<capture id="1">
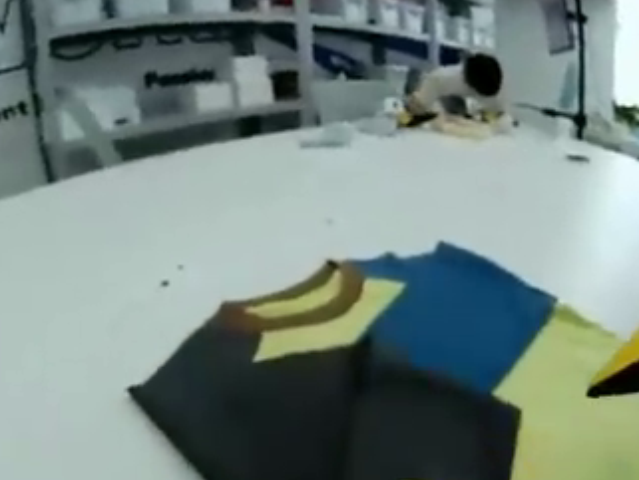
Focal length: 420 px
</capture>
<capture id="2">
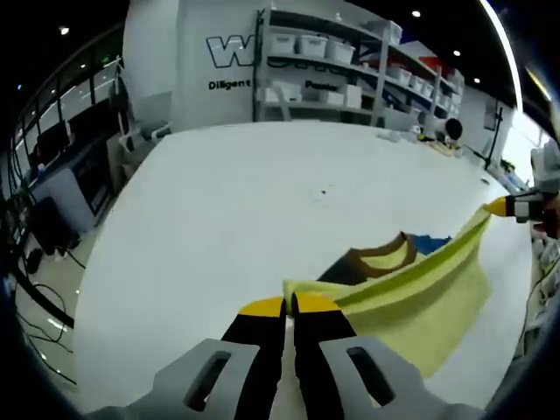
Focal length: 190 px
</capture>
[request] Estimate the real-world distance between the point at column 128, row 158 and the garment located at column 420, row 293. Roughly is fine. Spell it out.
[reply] Two hundred eight centimetres.
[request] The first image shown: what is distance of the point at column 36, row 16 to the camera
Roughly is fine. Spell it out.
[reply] One hundred thirty-four centimetres.
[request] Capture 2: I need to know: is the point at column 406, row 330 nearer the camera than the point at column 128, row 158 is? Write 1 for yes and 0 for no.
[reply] 1
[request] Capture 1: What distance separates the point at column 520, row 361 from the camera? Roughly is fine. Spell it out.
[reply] Twenty-eight centimetres.
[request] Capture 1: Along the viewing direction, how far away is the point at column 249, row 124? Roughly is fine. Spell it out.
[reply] Two hundred ninety-three centimetres.
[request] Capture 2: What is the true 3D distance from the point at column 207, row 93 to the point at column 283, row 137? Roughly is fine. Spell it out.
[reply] One hundred ninety-four centimetres.
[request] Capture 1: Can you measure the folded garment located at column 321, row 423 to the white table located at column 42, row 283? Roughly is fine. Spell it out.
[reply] Thirty-three centimetres.
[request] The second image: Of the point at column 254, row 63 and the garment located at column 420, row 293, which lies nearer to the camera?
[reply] The garment located at column 420, row 293.
